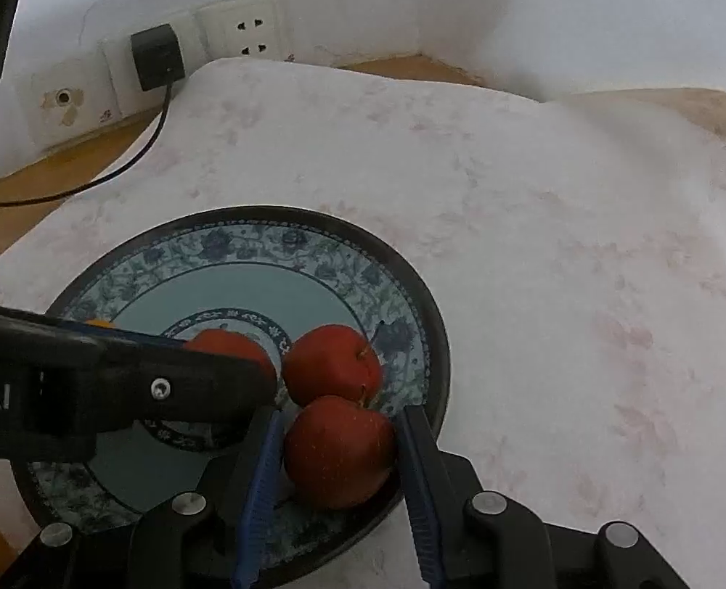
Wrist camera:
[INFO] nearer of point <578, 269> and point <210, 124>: Point <578, 269>
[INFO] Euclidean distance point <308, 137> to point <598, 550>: 28.7cm
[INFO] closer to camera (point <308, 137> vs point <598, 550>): Point <598, 550>
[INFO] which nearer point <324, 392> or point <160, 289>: Point <324, 392>
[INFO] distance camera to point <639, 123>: 24.9cm
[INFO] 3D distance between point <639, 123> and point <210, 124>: 31.2cm
